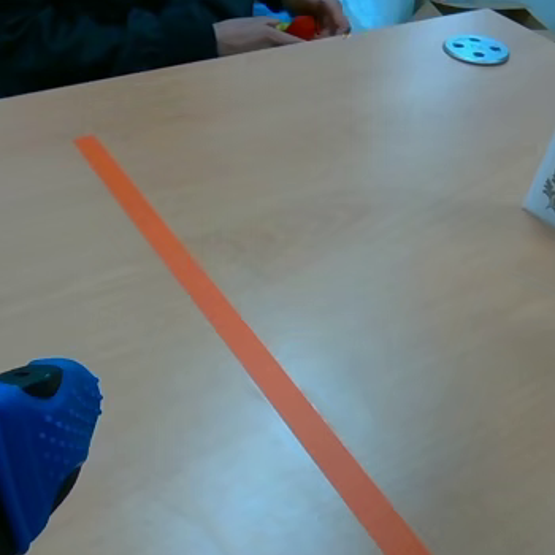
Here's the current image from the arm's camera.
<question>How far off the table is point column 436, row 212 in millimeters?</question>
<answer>0</answer>
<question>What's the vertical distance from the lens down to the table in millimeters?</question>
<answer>289</answer>
